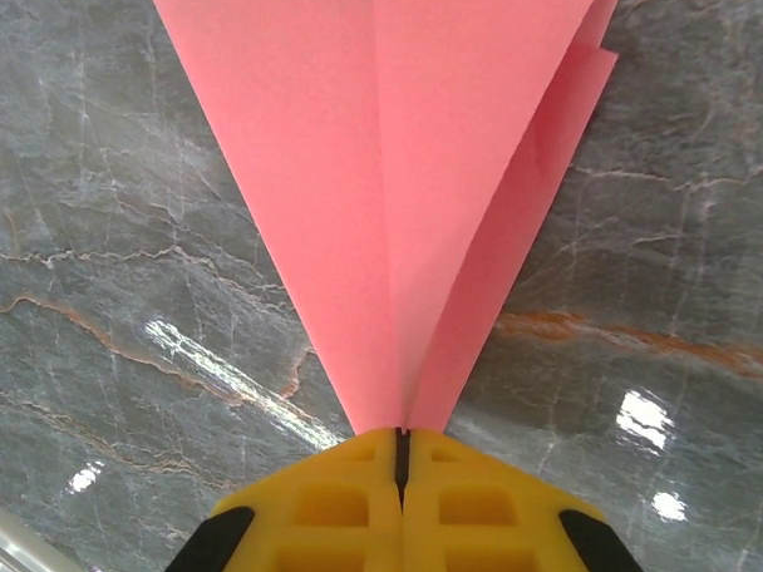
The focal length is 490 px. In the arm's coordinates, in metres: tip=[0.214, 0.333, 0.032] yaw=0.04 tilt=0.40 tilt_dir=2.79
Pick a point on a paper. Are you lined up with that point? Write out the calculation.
Paper: pixel (397, 116)
Going straight down, the gripper lands at: (428, 420)
Offset right in the image ~ -0.006 m
Offset up in the image ~ 0.061 m
Image right, in the arm's axes = (cos(yaw), sin(yaw)) = (cos(0.04), sin(0.04)) = (0.999, 0.040)
Image up, in the arm's axes = (-sin(yaw), cos(yaw)) = (-0.040, 0.999)
Move = offset right * image right + offset up * image up = -0.006 * (0.999, 0.040) + 0.061 * (-0.040, 0.999) = (-0.008, 0.061) m
Goal = tip + move = (0.214, 0.333) + (-0.008, 0.061) = (0.206, 0.394) m
Length of the move = sqrt((-0.008)**2 + 0.061**2) = 0.062 m
Lined up (within 0.02 m)? 0.062 >= 0.02, so no
